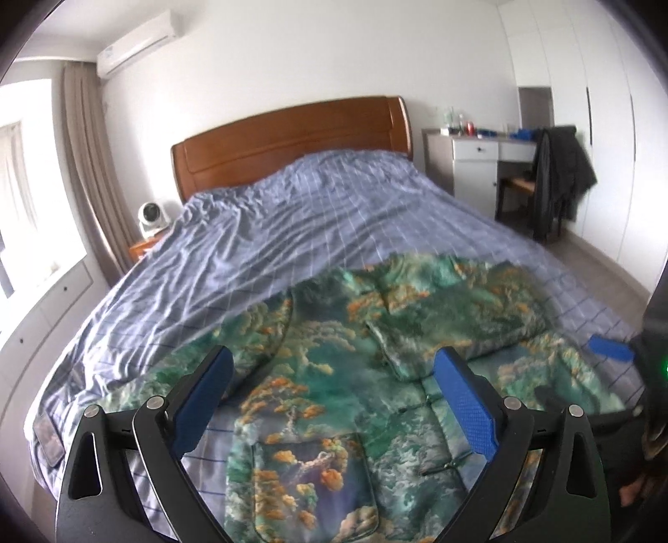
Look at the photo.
The spot at 276,261 appears at a camera distance of 72.8 cm.
Measured point to point, the spot at 293,81 and the spot at 184,290 are 163.2 cm apart.
From where the picture was taken, the spot at 184,290 is about 66.9 cm away.
Measured from the camera, the spot at 215,198 is 142.6 cm away.
